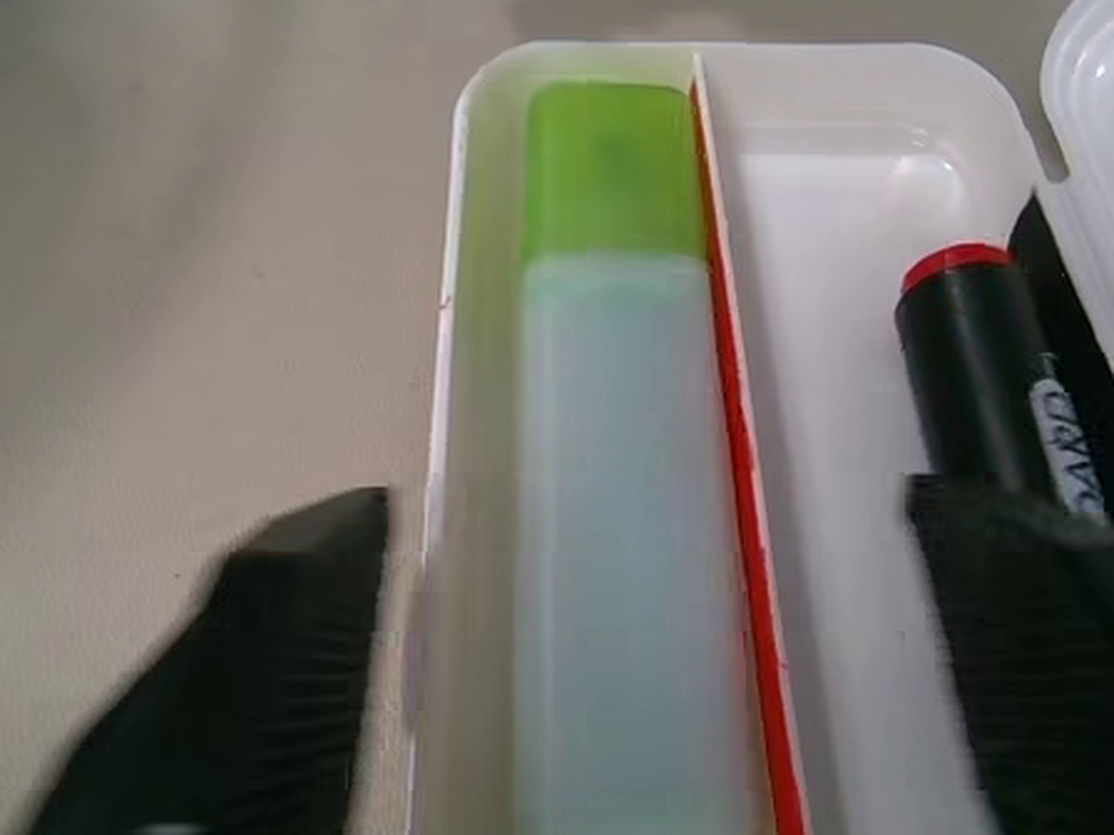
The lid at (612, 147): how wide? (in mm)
25
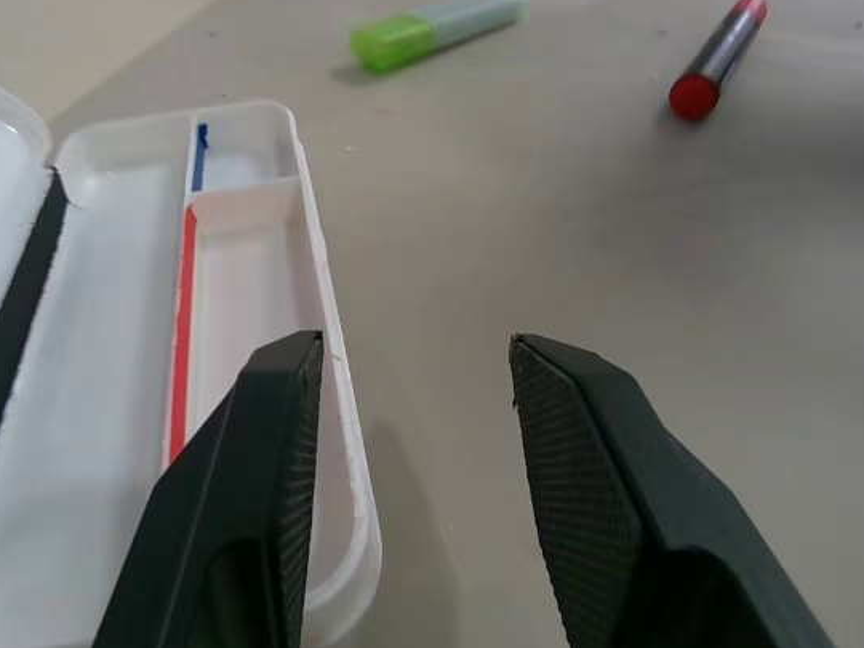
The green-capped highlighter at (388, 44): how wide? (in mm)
20
